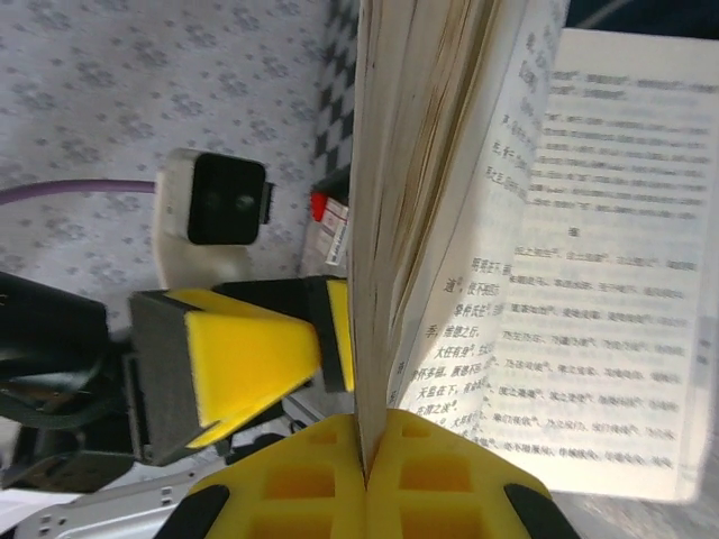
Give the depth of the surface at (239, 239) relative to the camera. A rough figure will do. Looks like 19 cm.
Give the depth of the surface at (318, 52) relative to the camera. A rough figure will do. Looks like 77 cm.
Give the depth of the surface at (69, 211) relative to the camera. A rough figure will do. Looks like 61 cm.
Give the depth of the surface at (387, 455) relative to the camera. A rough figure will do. Looks like 7 cm.
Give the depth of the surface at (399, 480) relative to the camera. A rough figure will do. Looks like 7 cm.
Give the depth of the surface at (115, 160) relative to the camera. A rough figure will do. Looks like 63 cm.
